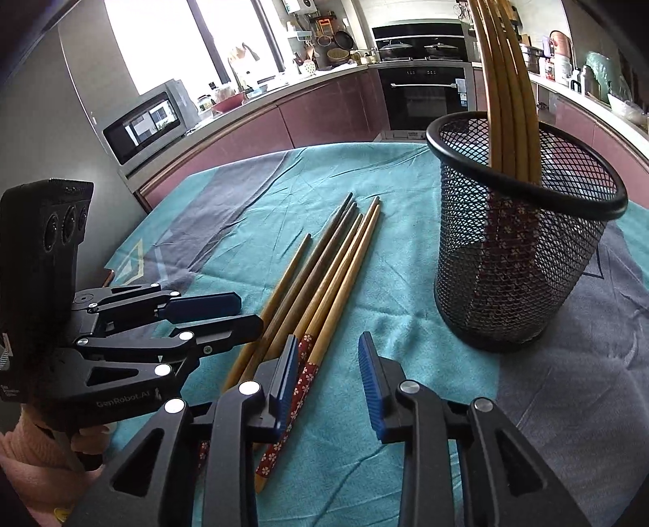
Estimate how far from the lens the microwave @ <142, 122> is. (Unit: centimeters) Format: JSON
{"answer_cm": 53.6}
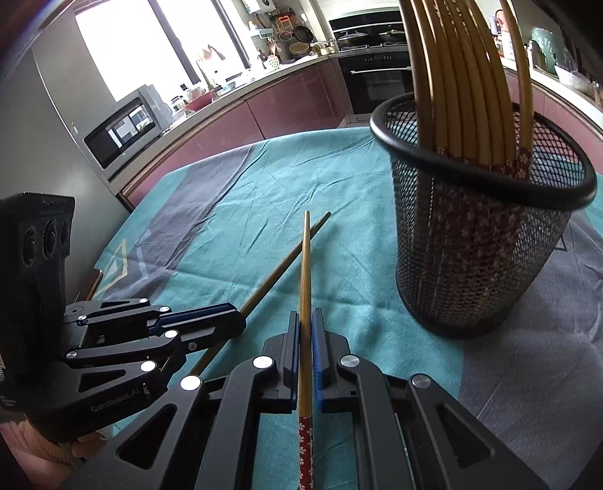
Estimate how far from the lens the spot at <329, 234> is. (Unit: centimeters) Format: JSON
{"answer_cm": 16.2}
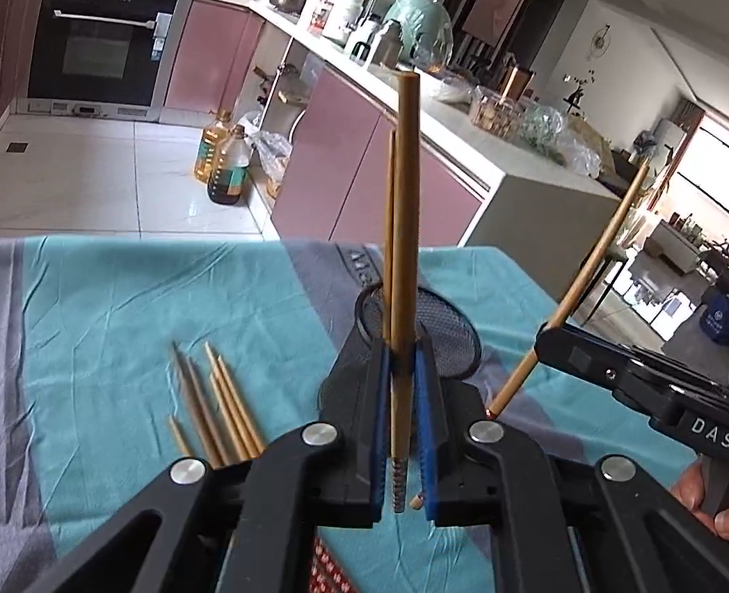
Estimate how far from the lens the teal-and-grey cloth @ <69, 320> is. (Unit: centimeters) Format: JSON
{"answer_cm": 24.7}
